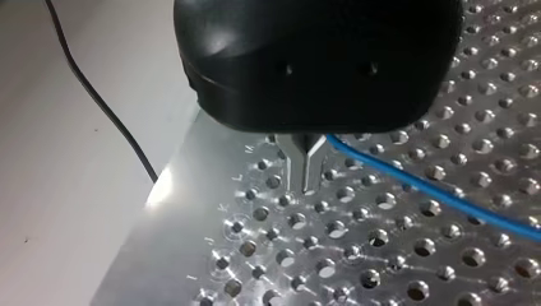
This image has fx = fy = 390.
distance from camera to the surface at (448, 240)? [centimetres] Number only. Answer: 17.5
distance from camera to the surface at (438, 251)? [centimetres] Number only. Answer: 17.3
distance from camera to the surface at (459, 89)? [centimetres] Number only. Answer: 22.0
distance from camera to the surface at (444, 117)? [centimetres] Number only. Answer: 21.2
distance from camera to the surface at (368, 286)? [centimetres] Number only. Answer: 17.2
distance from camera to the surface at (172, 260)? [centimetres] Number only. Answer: 20.2
